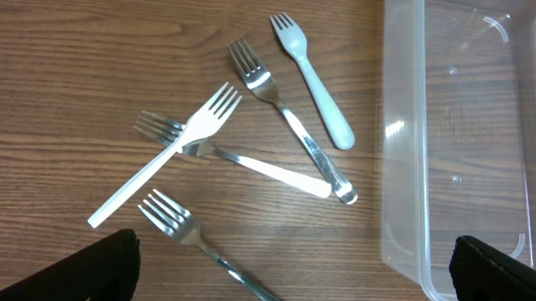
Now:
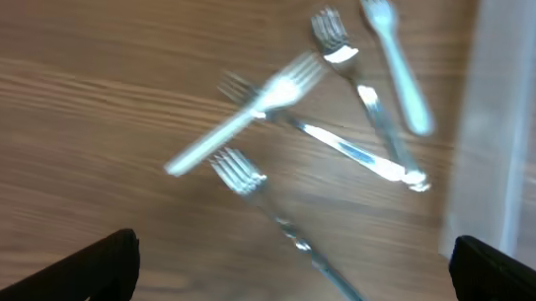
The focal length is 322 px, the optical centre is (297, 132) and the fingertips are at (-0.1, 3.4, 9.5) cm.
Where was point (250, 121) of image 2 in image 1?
[174, 158]
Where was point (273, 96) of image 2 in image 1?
[193, 129]
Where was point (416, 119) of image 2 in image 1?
[340, 135]
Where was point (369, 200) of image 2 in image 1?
[306, 221]
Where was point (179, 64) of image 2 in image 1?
[90, 108]
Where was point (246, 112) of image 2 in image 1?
[168, 149]
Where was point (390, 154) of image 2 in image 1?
[320, 172]
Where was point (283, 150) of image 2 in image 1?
[214, 183]
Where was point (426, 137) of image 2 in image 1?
[352, 151]
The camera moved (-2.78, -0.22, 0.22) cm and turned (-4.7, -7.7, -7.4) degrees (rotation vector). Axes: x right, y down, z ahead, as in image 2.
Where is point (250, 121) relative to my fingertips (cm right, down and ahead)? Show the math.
Match in image 1: (174, 158)
Lens distortion: small
Without the rotation = (174, 158) rotated by (4.7, 7.7, 7.4) degrees = (221, 118)
Shift in x = 221 - 250 = -29 px
Pixels from centre = 221 - 297 = -76 px
Depth = (focal length * move right - pixels from centre * move ahead) / shift = (322 * (-2.78) - (-76) * 0.22) / (-29) = (-895.16 - (-16.72)) / (-29) = -878.44 / (-29) = 30.3 cm
Right of the camera = (x - centre x) * depth / focal length = (250 - 297) * 30.3 / 322 = -4.4 cm
Down from the camera = (y - centre y) * depth / focal length = (121 - 132) * 30.3 / 322 = -1.0 cm
Offset = (right, down, depth) - fingertips = (-4.4, -1.0, 30.3) - (-0.1, 3.4, 9.5) = (-4.3, -4.4, 20.8) cm
Is that point where the fingertips would close? no
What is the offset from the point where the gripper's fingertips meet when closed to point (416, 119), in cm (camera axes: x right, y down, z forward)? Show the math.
Match in image 1: (340, 135)
Lens distortion: small
Without the rotation = (340, 135) rotated by (4.7, 7.7, 7.4) degrees = (386, 117)
Shift in x = 386 - 416 = -30 px
Pixels from centre = 386 - 297 = 89 px
Depth = (focal length * move right - pixels from centre * move ahead) / shift = (322 * (-2.78) - 89 * 0.22) / (-30) = (-895.16 - 19.58) / (-30) = -914.74 / (-30) = 30.5 cm
Right of the camera = (x - centre x) * depth / focal length = (416 - 297) * 30.5 / 322 = 11.3 cm
Down from the camera = (y - centre y) * depth / focal length = (119 - 132) * 30.5 / 322 = -1.2 cm
Offset = (right, down, depth) - fingertips = (11.3, -1.2, 30.5) - (-0.1, 3.4, 9.5) = (11.4, -4.6, 21.0) cm
Is that point where the fingertips would close? no
